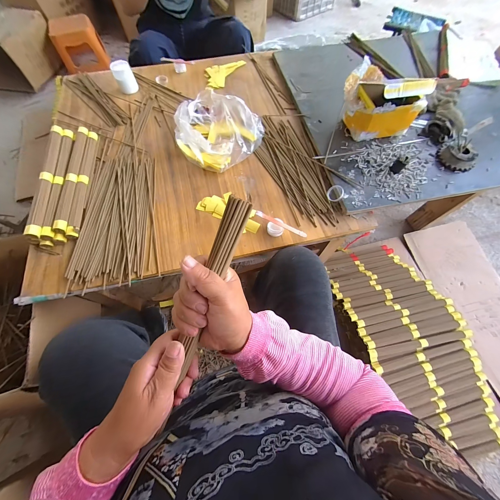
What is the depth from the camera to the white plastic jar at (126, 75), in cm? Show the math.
Edge pixels: (116, 60), (133, 94)
Real size across the view ≈ 11.8 cm
Size in pixels = √((133 - 116)² + (94 - 60)²) = 38 px
Focal length ≈ 210 px
Depth = focal length × real size / size in pixels = 210 × 11.8 / 38 = 65.2 cm
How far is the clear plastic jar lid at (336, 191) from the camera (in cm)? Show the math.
Edge pixels: (326, 194), (345, 194)
Real size across the view ≈ 4.6 cm
Size in pixels = 345 - 326 = 19 px
Depth = focal length × real size / size in pixels = 210 × 4.6 / 19 = 50.8 cm
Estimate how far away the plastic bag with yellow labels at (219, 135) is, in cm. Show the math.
Edge pixels: (184, 101), (242, 160)
Real size across the view ≈ 21.6 cm
Size in pixels = √((242 - 184)² + (160 - 101)²) = 83 px
Depth = focal length × real size / size in pixels = 210 × 21.6 / 83 = 54.7 cm
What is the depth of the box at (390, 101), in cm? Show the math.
Edge pixels: (343, 88), (435, 88)
Real size across the view ≈ 24.0 cm
Size in pixels = 435 - 343 = 92 px
Depth = focal length × real size / size in pixels = 210 × 24.0 / 92 = 54.8 cm
